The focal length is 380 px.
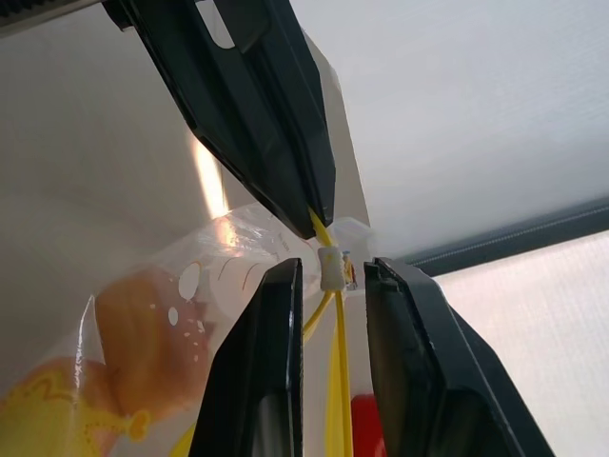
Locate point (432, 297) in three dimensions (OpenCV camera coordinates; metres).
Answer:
(0.025, 0.013, 0.070)

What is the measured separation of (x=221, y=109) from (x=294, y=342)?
5.5 cm

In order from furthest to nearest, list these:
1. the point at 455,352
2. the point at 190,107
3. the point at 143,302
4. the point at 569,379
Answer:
1. the point at 569,379
2. the point at 143,302
3. the point at 190,107
4. the point at 455,352

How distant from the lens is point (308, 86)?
0.085 meters

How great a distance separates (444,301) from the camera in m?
0.070

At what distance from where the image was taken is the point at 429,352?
0.060 metres

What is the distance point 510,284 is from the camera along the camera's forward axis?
0.745 metres

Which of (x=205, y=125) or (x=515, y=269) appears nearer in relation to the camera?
(x=205, y=125)

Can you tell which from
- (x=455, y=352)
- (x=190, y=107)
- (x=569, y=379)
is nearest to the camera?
(x=455, y=352)

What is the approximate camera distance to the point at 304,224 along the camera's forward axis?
0.098 metres

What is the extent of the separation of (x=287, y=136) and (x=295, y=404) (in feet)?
0.191

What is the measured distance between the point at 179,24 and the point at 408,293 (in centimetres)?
7.5

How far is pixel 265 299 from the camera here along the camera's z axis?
0.074m

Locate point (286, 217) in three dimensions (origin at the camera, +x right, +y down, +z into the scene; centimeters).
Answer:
(-0.3, -0.3, 9.7)

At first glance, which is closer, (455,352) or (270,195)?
(455,352)

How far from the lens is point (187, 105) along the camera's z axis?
0.274 feet

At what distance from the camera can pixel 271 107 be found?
8.7 cm

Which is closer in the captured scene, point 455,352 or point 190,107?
point 455,352

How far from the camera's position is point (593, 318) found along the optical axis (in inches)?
25.12

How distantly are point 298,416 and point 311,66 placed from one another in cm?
7.3

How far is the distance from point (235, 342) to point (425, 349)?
3.3cm

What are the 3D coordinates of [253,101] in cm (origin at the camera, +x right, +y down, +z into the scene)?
(-1.0, -2.9, 8.5)

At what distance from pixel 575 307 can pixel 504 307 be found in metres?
0.115
